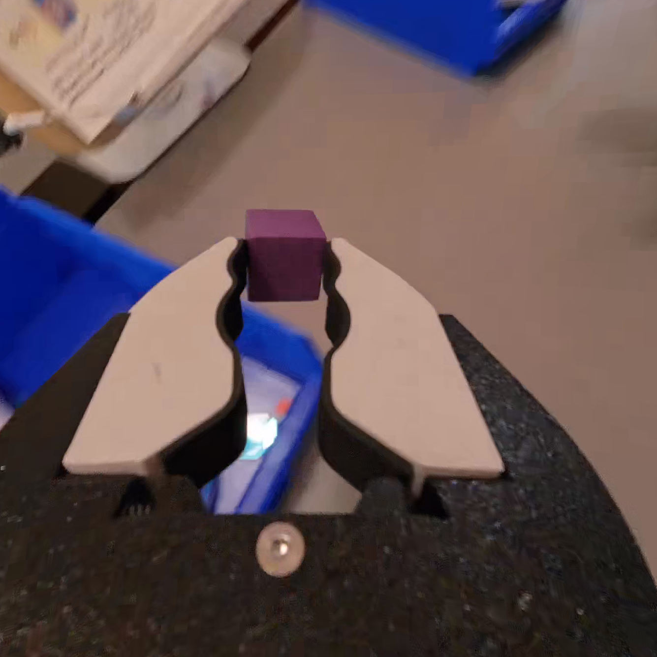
What's the straight distance from the bench seen at (450, 213) over to the purple cube seen at (284, 257) in inches? Roughly is fine. Reply in plain English.
Answer: The actual distance between the bench seen at (450, 213) and the purple cube seen at (284, 257) is close to 11 inches.
Which is nearer in depth, the bench seen at (450, 213) or the purple cube seen at (284, 257)? Reply in plain English.
Answer: In the comparison between the bench seen at (450, 213) and the purple cube seen at (284, 257), the closer to the camera is the purple cube.
Between the point at (57, 70) and the point at (588, 333), which is nearer the lens? Reply in plain English.
Answer: Comparing the point at (588, 333) and the point at (57, 70), the smaller distance from the camera belongs to the point at (57, 70).
Which one is less deep in the scene, the point at (642, 285) or the point at (293, 27)? Reply in plain English.
Answer: Of the point at (642, 285) and the point at (293, 27), the one in front from the camera's view is the point at (642, 285).
Which one is farther, camera-wise: the point at (47, 6) or the point at (579, 12)? Reply in plain English.
Answer: Of the point at (47, 6) and the point at (579, 12), the camera is farther from the point at (579, 12).
Depth to the point at (486, 606), please. In inches, please. Roughly is fine. Reply in plain English.
Answer: The estimated depth of the point at (486, 606) from the camera is 2 inches.
Using depth, how far is the point at (579, 12) from the point at (486, 606) in inches? Roughly is fine. Reply in plain English.
Answer: The point at (579, 12) and the point at (486, 606) sit about 24 inches from each other.
